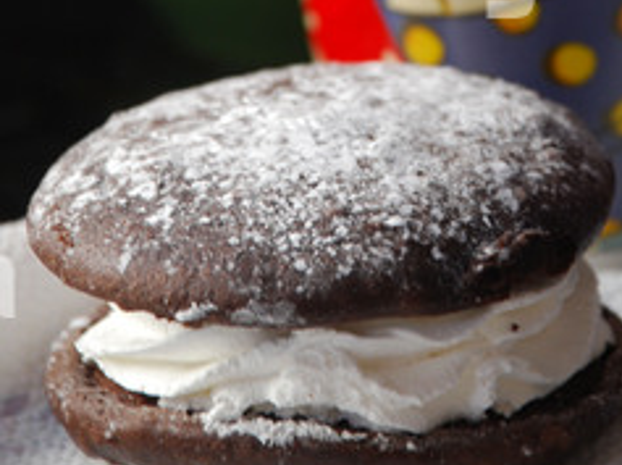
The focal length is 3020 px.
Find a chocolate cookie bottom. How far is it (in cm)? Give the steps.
Pixel: (337, 445)
Endpoints: (69, 434), (604, 429)
Size in pixels = √((604 − 69)² + (434 − 429)²) = 535 px
Real size ≈ 7.4 cm
Distance from the camera = focal length × real size / size in pixels = 3020 × 7.4 / 535 = 41.8 cm
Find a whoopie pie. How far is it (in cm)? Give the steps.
Pixel: (334, 279)
Endpoints: (40, 258), (597, 285)
Size in pixels = √((597 − 40)² + (285 − 258)²) = 558 px
Real size ≈ 7.8 cm
Distance from the camera = focal length × real size / size in pixels = 3020 × 7.8 / 558 = 42.2 cm
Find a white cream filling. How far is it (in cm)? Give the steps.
Pixel: (366, 361)
Endpoints: (87, 361), (602, 350)
Size in pixels = √((602 − 87)² + (361 − 350)²) = 515 px
Real size ≈ 7.2 cm
Distance from the camera = focal length × real size / size in pixels = 3020 × 7.2 / 515 = 42.2 cm
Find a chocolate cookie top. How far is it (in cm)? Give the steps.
Pixel: (324, 195)
Endpoints: (30, 216), (612, 179)
Size in pixels = √((612 − 30)² + (216 − 179)²) = 583 px
Real size ≈ 8.2 cm
Distance from the camera = focal length × real size / size in pixels = 3020 × 8.2 / 583 = 42.5 cm
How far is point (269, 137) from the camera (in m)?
0.437
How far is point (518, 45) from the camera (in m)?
0.506
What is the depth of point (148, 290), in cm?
41.4
